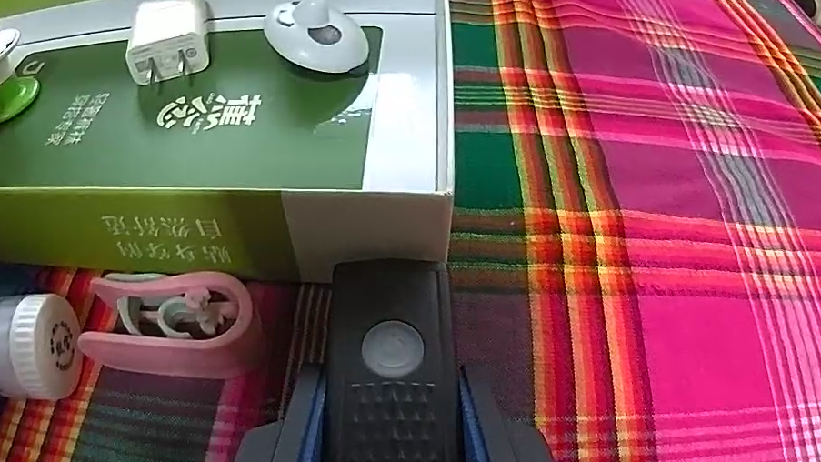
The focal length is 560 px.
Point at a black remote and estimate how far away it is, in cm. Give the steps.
Location: (394, 413)
Edges: (325, 406), (458, 406)
Apparent span = 458 − 325 = 133 px
Real span ≈ 2.6 cm
Depth = focal length × real span ÷ apparent span = 560 × 2.6 ÷ 133 = 10.9 cm
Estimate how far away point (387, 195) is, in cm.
11.9
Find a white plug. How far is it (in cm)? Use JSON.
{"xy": [168, 40], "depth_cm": 19.5}
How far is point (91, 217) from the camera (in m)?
0.129
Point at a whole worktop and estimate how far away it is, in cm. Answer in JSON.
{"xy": [709, 195], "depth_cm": 16.5}
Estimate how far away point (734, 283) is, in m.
0.143
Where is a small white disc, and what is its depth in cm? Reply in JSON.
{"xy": [316, 37], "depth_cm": 18.9}
